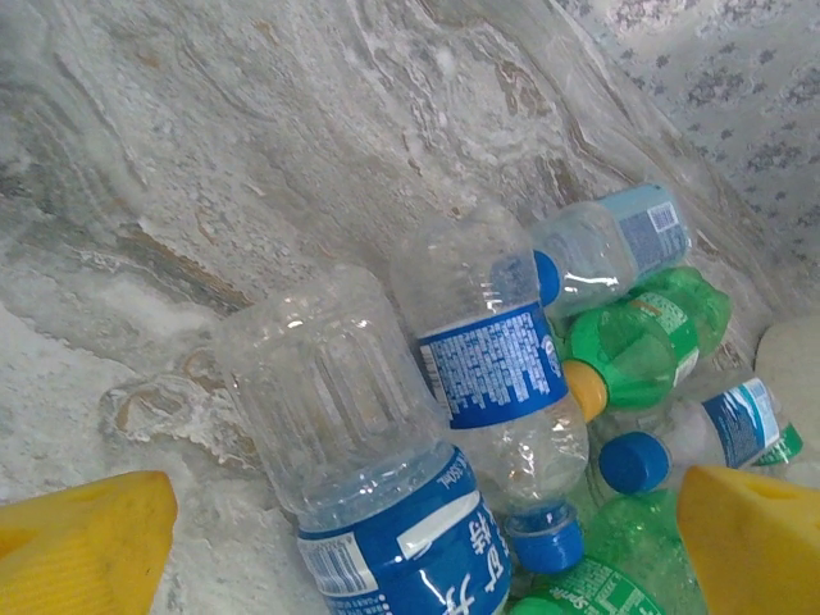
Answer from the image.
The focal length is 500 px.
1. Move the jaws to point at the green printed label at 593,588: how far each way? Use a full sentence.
Move the gripper 7.0 cm to the right and 11.8 cm down.
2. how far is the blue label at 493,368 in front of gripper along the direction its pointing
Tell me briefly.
Something like 10.0 cm.
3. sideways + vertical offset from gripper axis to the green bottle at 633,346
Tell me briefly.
You'd move 10.8 cm to the right and 5.6 cm down.
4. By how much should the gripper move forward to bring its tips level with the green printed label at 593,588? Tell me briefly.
6.5 cm in the pointing direction.
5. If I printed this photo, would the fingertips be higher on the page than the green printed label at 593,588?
Yes.
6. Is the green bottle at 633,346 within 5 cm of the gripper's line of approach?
no
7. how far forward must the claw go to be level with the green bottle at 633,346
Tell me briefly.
Roughly 15.5 cm ahead of the tips.
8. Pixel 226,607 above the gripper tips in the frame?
No.
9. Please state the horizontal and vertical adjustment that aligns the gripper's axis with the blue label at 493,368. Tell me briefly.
Move 2.8 cm to the right and 3.5 cm down.
